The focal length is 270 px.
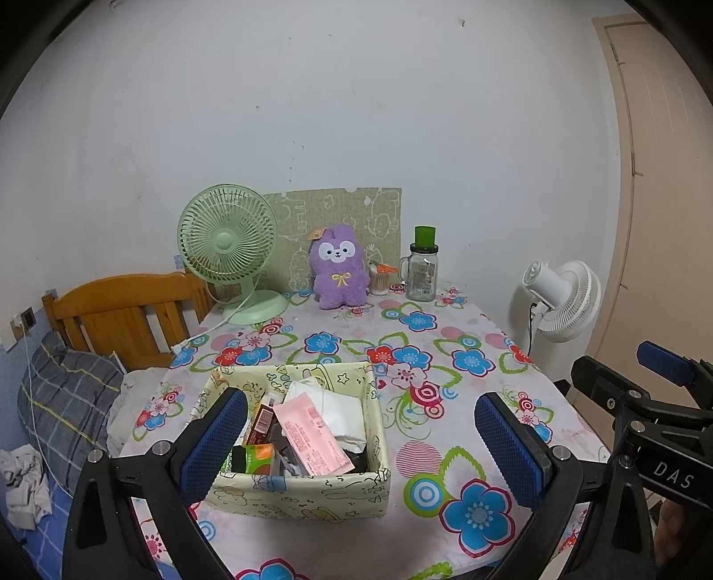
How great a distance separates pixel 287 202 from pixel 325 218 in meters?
0.115

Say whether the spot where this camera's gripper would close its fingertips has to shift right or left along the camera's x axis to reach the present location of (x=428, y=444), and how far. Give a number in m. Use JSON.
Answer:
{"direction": "right", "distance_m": 0.088}

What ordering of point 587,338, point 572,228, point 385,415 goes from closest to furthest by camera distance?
point 385,415, point 572,228, point 587,338

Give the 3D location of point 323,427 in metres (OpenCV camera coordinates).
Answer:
(-0.034, 0.109, 0.243)

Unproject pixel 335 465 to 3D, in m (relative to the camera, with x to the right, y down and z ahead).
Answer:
(-0.021, 0.137, 0.218)

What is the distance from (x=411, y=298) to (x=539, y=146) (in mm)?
718

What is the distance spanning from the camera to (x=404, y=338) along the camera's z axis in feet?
1.770

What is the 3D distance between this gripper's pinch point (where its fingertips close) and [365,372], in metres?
0.181

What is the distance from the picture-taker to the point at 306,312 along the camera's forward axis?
2.162 feet

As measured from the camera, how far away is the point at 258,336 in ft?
1.841

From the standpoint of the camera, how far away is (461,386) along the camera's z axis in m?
0.406

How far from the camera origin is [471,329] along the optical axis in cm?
56.0

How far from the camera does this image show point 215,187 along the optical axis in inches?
17.36

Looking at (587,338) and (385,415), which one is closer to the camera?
(385,415)

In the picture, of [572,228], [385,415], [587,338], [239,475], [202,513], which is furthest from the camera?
[587,338]

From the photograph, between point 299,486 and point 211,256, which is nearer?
point 299,486

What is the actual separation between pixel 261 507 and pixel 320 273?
54.4 centimetres

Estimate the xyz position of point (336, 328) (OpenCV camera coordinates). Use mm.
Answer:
(-50, 35, 589)

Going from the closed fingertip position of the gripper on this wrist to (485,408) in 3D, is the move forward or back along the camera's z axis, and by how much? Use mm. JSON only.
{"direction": "back", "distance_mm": 31}

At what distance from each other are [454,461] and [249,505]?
23.6 centimetres

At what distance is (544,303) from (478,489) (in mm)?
716

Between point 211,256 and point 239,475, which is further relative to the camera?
point 211,256

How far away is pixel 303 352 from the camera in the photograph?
508 mm

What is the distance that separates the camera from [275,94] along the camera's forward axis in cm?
53.6

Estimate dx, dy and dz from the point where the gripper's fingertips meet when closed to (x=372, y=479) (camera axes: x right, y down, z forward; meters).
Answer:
(0.010, 0.094, 0.052)

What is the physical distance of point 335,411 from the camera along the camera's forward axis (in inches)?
10.65

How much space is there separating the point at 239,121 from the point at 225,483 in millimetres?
784
